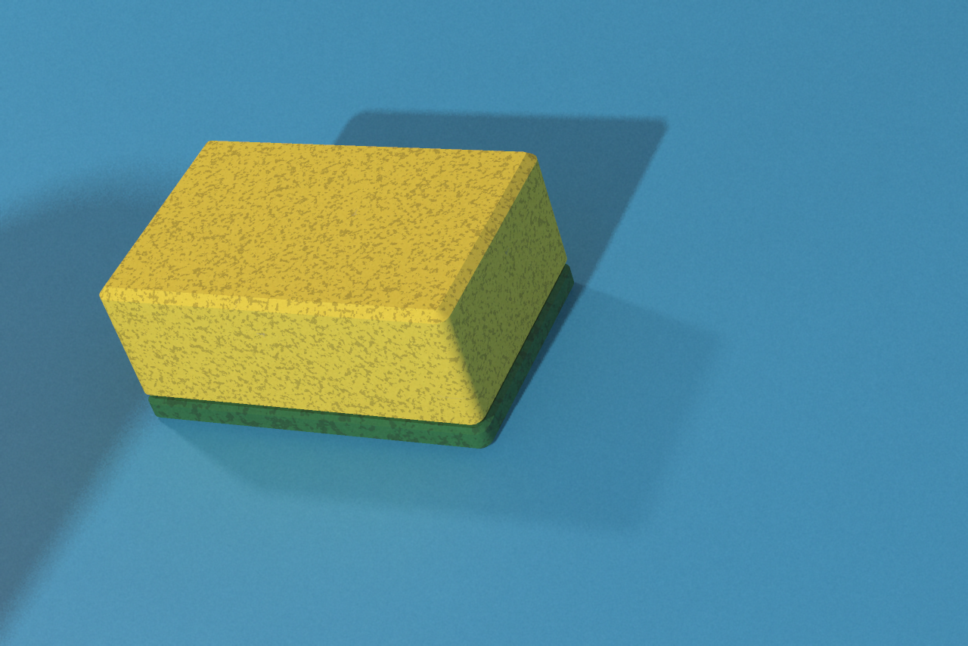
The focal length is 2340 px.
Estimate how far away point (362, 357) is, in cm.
48.6
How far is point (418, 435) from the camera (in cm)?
49.7
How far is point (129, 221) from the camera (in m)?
0.59
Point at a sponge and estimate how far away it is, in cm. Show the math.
Position in the image: (344, 290)
Endpoints: (120, 263), (561, 306)
Size in pixels = √((561 − 120)² + (306 − 263)²) = 443 px
Real size ≈ 9.7 cm
Depth = focal length × real size / size in pixels = 2340 × 9.7 / 443 = 51.2 cm
